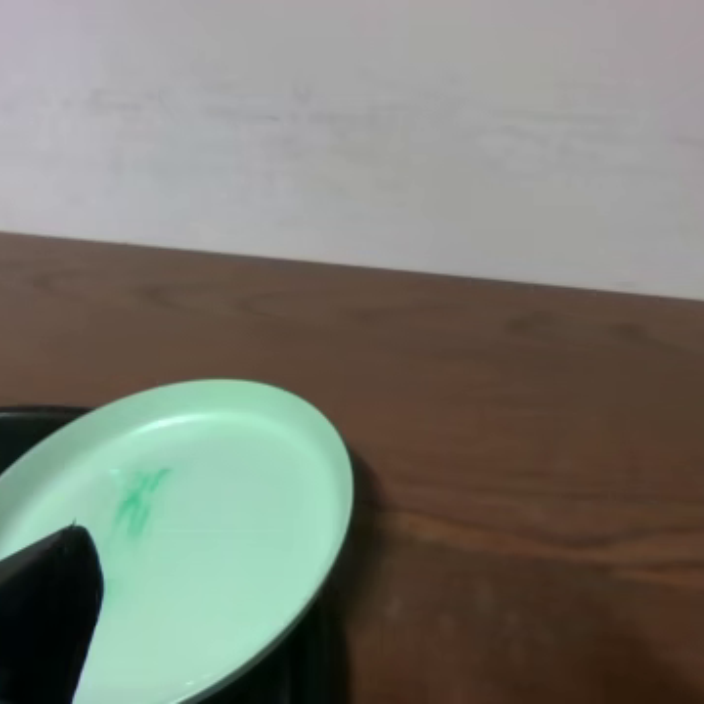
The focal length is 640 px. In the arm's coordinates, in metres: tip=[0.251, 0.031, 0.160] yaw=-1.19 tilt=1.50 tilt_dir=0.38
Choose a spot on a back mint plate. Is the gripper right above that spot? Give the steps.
Back mint plate: pixel (175, 528)
Spot straight below the gripper: below the picture
Gap right in the picture: about -0.109 m
Gap up in the picture: about 0.153 m
Picture right, in the arm's axes = (cos(yaw), sin(yaw)) = (cos(-1.19), sin(-1.19)) = (0.372, -0.928)
Picture up, in the arm's axes = (-sin(yaw), cos(yaw)) = (0.928, 0.372)
Move = gap right * picture right + gap up * picture up = -0.109 * (0.372, -0.928) + 0.153 * (0.928, 0.372) = (0.101, 0.158) m
Goal = tip + move = (0.251, 0.031) + (0.101, 0.158) = (0.352, 0.189) m
Length of the move = sqrt(0.101^2 + 0.158^2) = 0.188 m
Lined up (within 0.02 m)? 0.188 >= 0.02, so no
